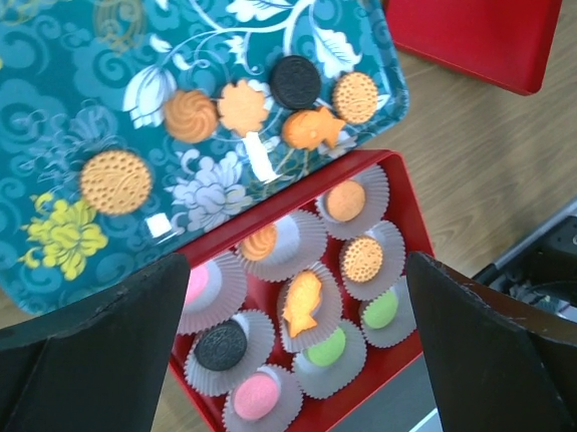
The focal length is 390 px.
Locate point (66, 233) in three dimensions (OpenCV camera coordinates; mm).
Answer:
(-165, 13, 295)

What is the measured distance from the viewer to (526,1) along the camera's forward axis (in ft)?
1.40

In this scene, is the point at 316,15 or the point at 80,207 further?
the point at 316,15

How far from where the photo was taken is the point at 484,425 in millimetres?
87

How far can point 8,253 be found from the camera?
282mm

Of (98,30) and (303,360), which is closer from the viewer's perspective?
(98,30)

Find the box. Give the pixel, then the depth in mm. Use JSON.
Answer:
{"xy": [406, 233], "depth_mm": 389}

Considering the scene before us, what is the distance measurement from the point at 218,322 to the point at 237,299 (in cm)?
2.4

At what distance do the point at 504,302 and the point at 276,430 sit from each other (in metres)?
0.33

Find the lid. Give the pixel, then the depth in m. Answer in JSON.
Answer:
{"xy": [468, 22], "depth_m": 0.411}

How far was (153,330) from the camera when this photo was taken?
11.8cm

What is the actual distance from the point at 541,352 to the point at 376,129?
0.34 meters

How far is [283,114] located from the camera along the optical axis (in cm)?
34.9

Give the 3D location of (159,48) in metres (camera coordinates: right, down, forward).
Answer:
(-0.099, -0.128, 0.301)

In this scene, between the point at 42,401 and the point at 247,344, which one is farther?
the point at 247,344

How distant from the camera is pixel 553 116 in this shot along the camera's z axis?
50.9cm

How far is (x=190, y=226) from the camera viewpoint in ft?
1.08

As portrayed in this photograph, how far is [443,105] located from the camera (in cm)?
42.9

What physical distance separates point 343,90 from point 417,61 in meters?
0.11
